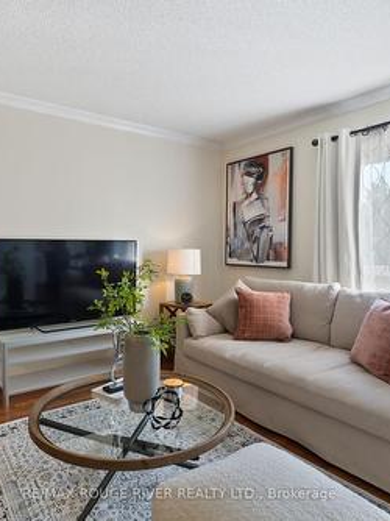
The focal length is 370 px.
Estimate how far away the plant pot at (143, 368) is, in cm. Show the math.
Opposite edges: (141, 334), (141, 412)
Physical size ≈ 36.9 cm
Apparent size = 412 - 334 = 78 px
Depth = focal length * physical size / apparent size = 370 * 36.9 / 78 = 175.0 cm
